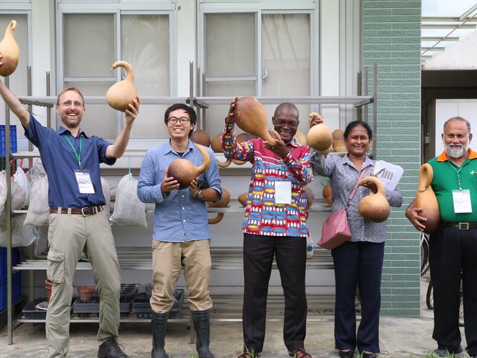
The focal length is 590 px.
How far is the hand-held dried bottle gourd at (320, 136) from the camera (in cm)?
361.3
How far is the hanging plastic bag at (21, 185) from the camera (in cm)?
460.9
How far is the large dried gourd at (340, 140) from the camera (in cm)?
470.3
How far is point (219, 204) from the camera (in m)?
4.54
